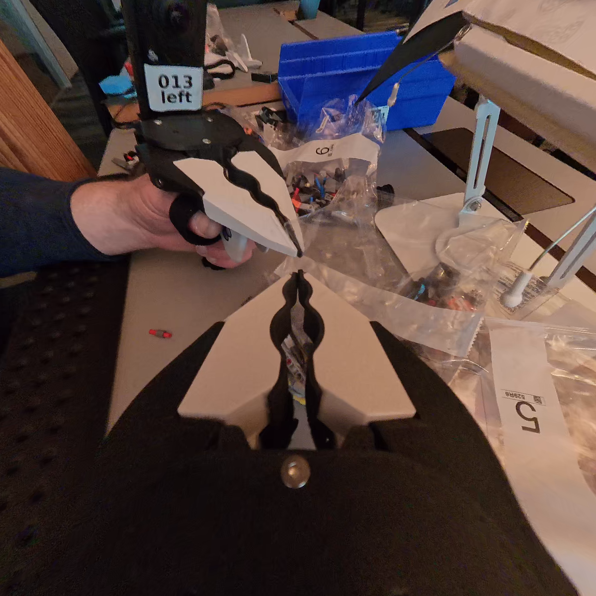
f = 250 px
Looking at the spot at pixel (409, 440) and the spot at pixel (587, 48), what sits nearer the lens is the spot at pixel (409, 440).
The actual distance between the spot at pixel (481, 417) and the spot at pixel (587, 48) is close to 9 inches.
Relative to the camera, the spot at pixel (481, 417) sits at a depth of 7 inches.
Seen from the camera, of the spot at pixel (54, 372) and the spot at pixel (106, 243) the further one is the spot at pixel (106, 243).
The straight-line distance between the spot at pixel (393, 19) and the spot at pixel (409, 440) is 184 inches.
Looking at the spot at pixel (393, 19) and the spot at pixel (504, 376), what sits nearer the lens is the spot at pixel (504, 376).
The actual distance between the spot at pixel (504, 376) and the spot at pixel (106, 243) is close to 16 inches.
